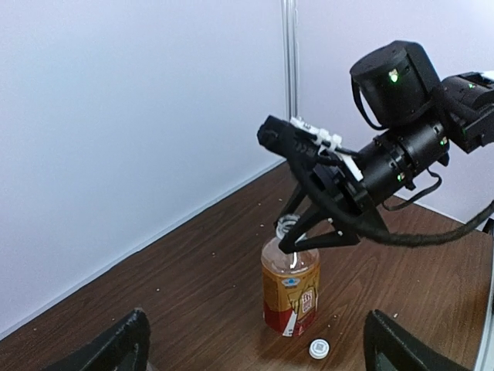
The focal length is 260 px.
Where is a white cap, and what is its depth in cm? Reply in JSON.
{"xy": [319, 347], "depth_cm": 34.7}
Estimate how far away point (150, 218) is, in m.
0.594
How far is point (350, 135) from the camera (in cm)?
75.8
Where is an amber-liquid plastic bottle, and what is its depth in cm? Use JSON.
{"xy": [290, 274], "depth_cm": 27.1}
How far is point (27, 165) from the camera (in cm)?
34.9
